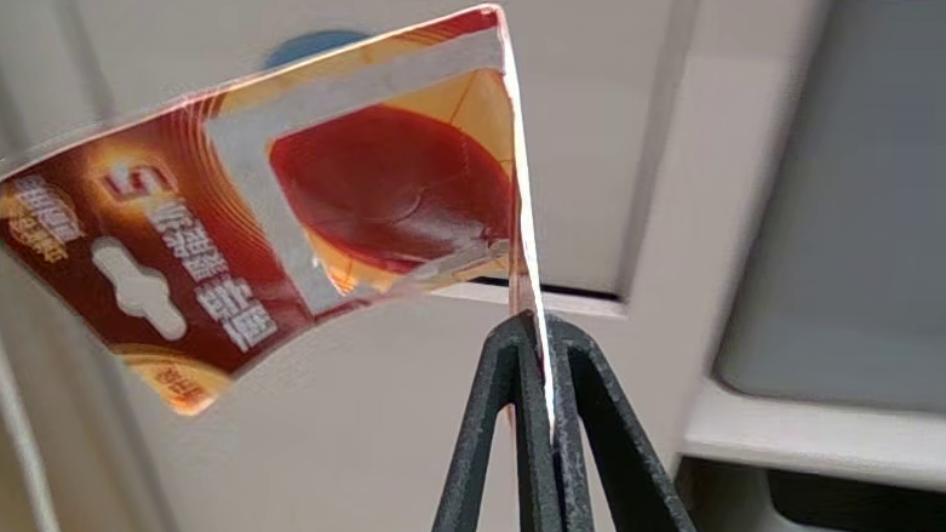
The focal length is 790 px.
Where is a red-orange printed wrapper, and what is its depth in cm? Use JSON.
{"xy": [310, 193], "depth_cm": 15.3}
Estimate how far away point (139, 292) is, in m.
0.164
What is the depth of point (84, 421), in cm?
55.5
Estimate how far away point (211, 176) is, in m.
0.146
